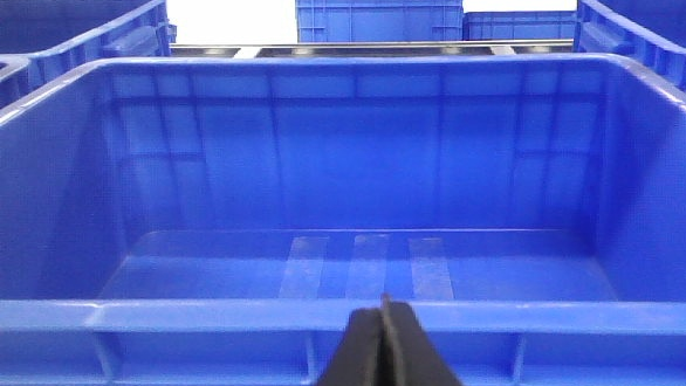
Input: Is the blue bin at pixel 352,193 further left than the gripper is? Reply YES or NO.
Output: YES.
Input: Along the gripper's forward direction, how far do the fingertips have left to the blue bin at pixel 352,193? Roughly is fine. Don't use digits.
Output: Three hundred sixty millimetres.
